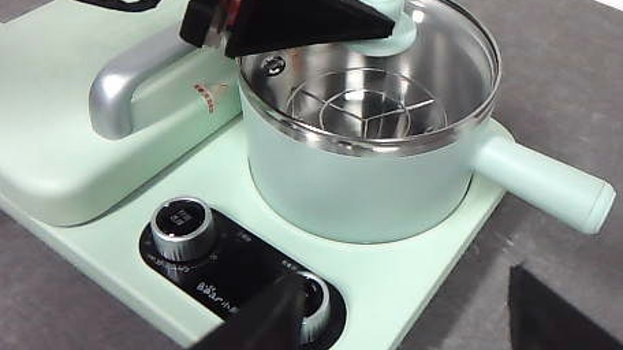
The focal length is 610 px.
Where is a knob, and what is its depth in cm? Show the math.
Pixel: (182, 222)
Opposite edges: (177, 197), (188, 262)
Size in pixels = √((188 − 177)² + (262 − 197)²) = 66 px
Actual size ≈ 3.8 cm
Distance = focal length × actual size ÷ size in pixels = 610 × 3.8 ÷ 66 = 35.1 cm
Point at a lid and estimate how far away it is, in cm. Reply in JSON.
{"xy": [403, 92], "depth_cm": 39.8}
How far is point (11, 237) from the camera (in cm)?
41.5
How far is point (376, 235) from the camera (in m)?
0.37
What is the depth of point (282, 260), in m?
0.36
